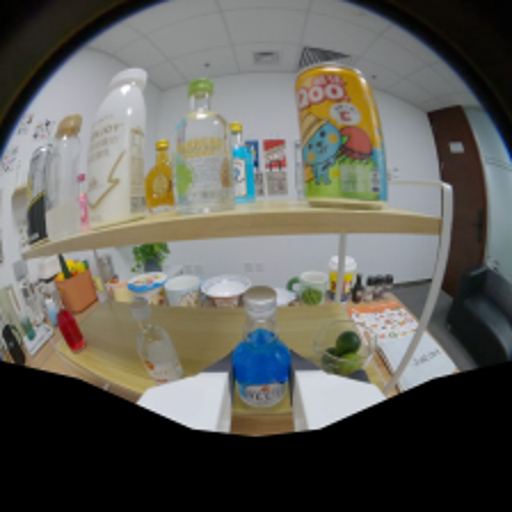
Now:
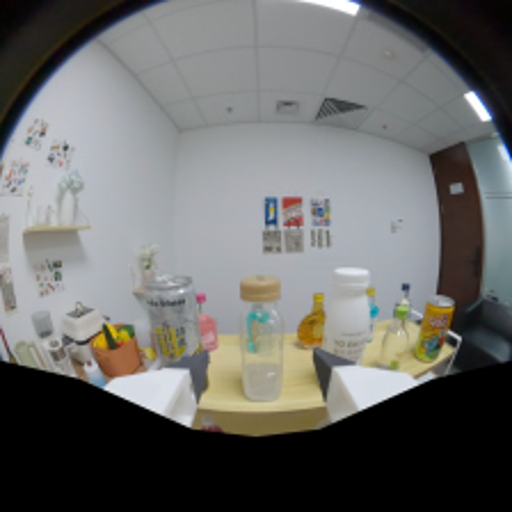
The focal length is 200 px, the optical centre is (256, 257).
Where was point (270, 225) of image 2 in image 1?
[252, 167]
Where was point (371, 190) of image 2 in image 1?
hidden
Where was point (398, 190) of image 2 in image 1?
[392, 139]
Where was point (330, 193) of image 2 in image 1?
hidden
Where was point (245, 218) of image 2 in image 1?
hidden
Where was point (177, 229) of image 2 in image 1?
hidden
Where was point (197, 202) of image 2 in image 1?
hidden
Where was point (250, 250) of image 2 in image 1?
hidden
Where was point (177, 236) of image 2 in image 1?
hidden
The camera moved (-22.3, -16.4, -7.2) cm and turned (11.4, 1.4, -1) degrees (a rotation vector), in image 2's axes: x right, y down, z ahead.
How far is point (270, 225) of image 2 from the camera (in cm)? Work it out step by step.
Match in image 1: (252, 167)
Lens distortion: too large to triangulate
Estimated depth ≈ 198.8 cm
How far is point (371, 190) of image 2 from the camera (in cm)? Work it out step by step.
Match in image 1: hidden, so can't triangulate
Estimated depth ≈ 192.1 cm
